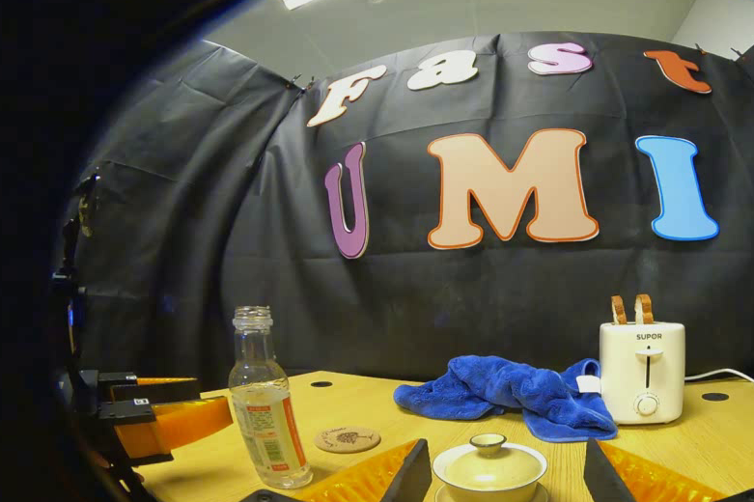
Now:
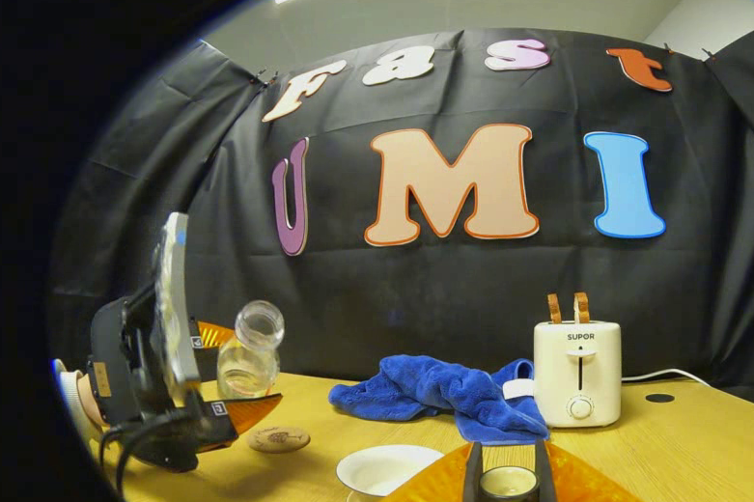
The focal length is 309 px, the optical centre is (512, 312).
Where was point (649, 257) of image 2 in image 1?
[704, 258]
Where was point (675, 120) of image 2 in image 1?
[719, 122]
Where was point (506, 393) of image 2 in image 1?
[575, 391]
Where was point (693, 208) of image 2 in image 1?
[744, 209]
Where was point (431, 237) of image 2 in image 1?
[494, 241]
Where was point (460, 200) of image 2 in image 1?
[522, 204]
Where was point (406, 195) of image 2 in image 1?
[468, 199]
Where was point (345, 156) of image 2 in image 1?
[400, 161]
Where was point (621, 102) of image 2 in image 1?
[666, 105]
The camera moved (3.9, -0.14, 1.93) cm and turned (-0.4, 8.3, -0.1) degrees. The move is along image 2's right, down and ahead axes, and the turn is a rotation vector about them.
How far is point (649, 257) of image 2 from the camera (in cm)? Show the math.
Same point in image 1: (704, 258)
Lens distortion: too large to triangulate
Depth ~ 62.4 cm
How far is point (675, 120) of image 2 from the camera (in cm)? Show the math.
Same point in image 1: (719, 122)
Lens distortion: too large to triangulate
Depth ~ 61.5 cm
